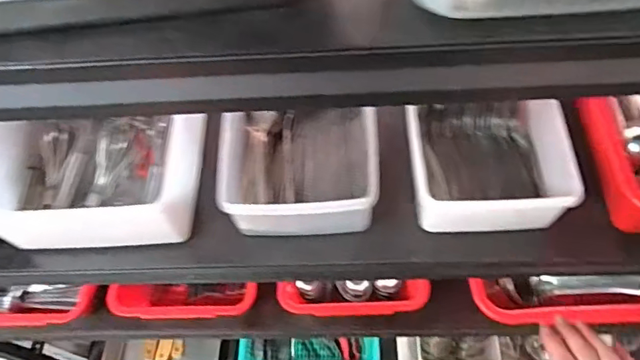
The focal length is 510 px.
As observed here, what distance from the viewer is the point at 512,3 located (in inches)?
10.57

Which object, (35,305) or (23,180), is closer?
(23,180)

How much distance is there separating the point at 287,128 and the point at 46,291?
56.1 cm

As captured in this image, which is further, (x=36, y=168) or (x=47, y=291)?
(x=47, y=291)

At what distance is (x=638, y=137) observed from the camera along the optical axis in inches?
20.80

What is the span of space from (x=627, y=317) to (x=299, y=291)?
1.577 feet

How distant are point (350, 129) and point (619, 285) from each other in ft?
1.530

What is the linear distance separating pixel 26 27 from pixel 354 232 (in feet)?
1.338

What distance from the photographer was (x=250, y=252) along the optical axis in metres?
0.628

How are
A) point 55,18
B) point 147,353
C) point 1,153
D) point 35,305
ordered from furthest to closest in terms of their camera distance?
point 147,353, point 35,305, point 1,153, point 55,18

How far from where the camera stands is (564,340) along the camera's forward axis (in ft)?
1.610

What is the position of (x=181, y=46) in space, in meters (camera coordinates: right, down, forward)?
(-0.085, -0.082, 0.316)

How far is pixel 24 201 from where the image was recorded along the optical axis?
0.605 meters

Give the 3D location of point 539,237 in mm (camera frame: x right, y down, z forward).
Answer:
(255, 67, 588)

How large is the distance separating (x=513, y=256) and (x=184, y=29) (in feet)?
1.516

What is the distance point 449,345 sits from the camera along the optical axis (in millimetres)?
1263

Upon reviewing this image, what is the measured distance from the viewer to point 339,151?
0.648 meters

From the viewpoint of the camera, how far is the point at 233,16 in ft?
1.029

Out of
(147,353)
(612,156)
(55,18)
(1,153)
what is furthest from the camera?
(147,353)

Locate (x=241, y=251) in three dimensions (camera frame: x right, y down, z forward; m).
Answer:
(-0.097, 0.088, 0.629)

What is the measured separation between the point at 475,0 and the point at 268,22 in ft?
0.403

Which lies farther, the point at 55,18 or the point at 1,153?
the point at 1,153

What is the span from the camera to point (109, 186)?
629 millimetres
